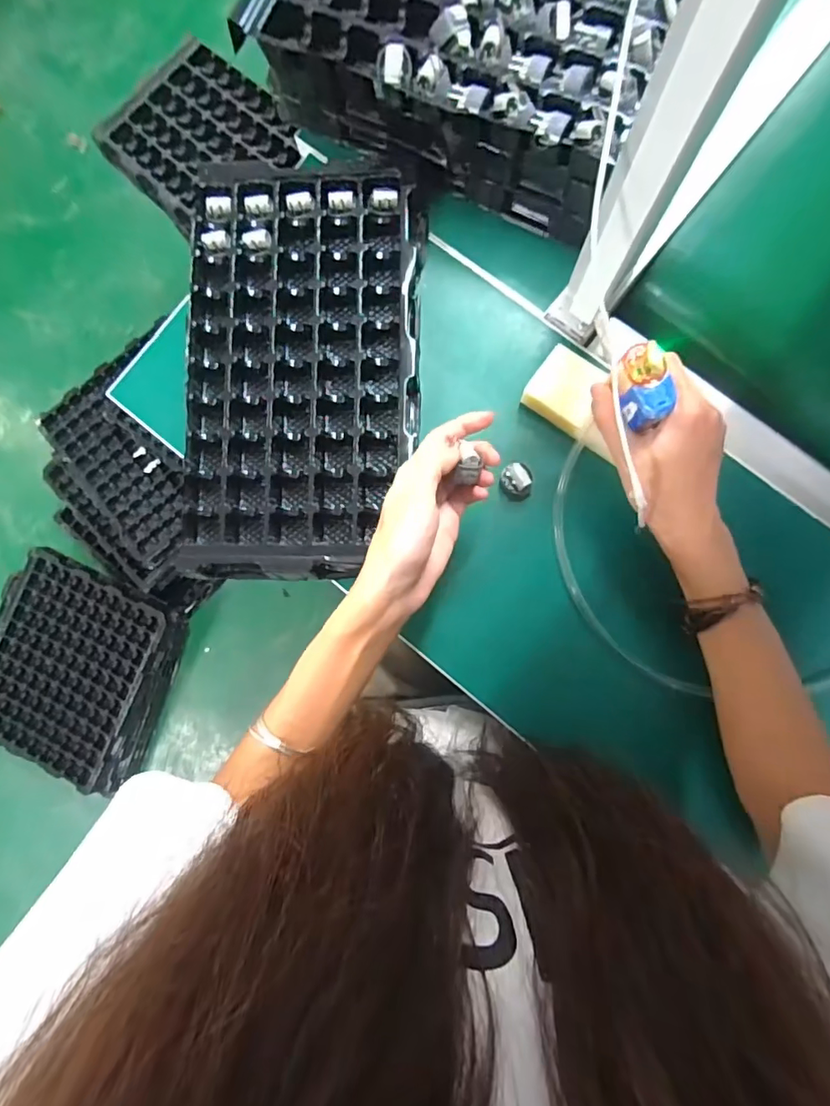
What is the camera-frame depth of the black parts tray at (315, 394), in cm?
45.2
